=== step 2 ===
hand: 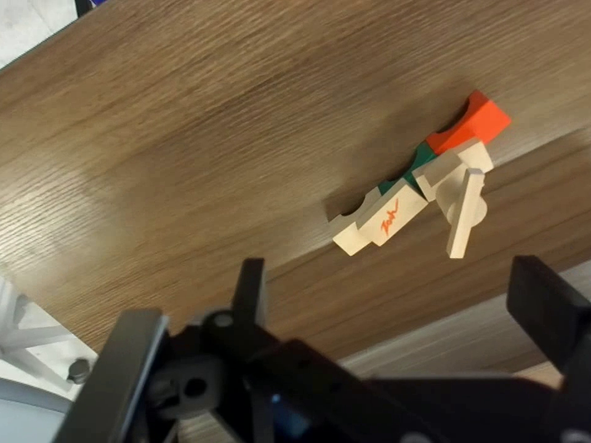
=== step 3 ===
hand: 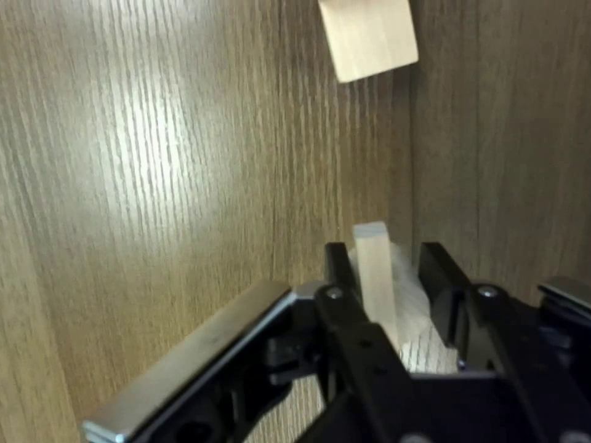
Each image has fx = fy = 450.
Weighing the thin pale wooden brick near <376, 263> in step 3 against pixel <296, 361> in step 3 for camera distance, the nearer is pixel <296, 361> in step 3.
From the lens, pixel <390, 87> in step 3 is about 190 millimeters away.
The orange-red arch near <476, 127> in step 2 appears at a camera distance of 376 millimeters.
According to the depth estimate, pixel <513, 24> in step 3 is 179 millimeters from the camera.
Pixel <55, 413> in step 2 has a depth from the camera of 994 millimeters.
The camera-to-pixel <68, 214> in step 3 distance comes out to 222 millimeters.
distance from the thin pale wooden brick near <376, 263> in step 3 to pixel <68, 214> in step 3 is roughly 152 millimeters
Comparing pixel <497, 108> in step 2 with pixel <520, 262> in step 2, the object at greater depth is pixel <497, 108> in step 2.
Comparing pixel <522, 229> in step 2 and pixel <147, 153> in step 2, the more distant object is pixel <522, 229> in step 2.
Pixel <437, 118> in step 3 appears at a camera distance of 193 millimeters.
